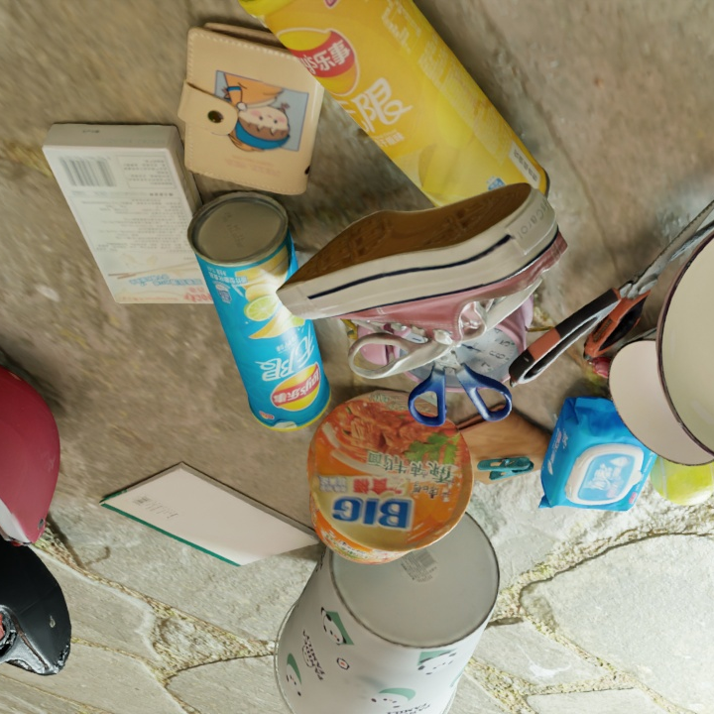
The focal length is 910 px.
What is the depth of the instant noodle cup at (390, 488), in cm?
84.9
